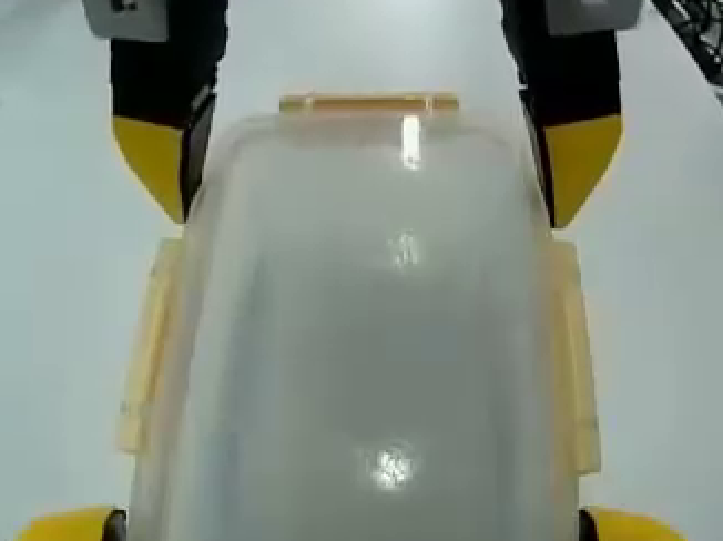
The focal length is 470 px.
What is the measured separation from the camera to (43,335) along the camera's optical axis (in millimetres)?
208

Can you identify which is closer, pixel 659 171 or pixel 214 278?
pixel 214 278

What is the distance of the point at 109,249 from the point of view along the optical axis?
230 millimetres

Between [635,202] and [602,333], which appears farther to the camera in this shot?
[635,202]

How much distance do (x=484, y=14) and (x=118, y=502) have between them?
14.97 inches

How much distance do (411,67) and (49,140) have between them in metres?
0.27

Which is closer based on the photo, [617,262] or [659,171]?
[617,262]

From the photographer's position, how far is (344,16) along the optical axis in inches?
12.48

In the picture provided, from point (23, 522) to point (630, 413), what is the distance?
0.29 meters

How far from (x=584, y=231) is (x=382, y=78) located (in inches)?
5.97

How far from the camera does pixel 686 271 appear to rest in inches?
7.67

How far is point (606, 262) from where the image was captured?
0.660 feet

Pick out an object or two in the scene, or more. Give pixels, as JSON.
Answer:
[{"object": "container", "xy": [353, 422]}]

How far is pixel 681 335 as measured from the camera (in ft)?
0.59

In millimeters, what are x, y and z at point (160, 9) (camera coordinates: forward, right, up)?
(83, -43, 56)

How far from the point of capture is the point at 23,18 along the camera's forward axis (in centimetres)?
45.0

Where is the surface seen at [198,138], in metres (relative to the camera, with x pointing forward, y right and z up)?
(0.120, -0.045, 0.036)

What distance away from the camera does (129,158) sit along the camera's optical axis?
118 mm
